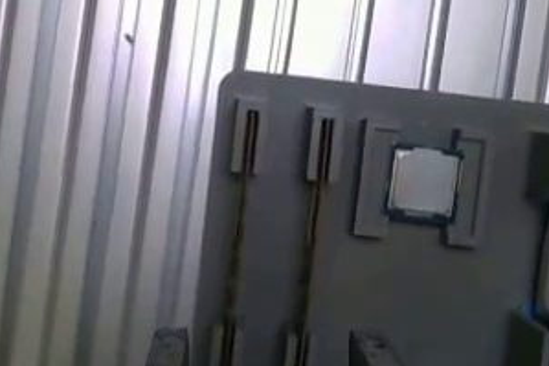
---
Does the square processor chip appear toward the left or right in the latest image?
right
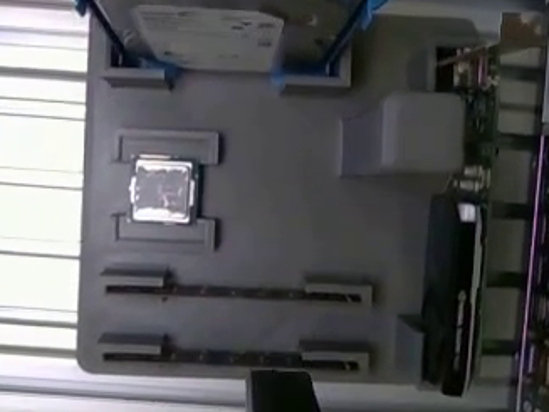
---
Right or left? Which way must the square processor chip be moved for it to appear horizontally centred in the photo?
right
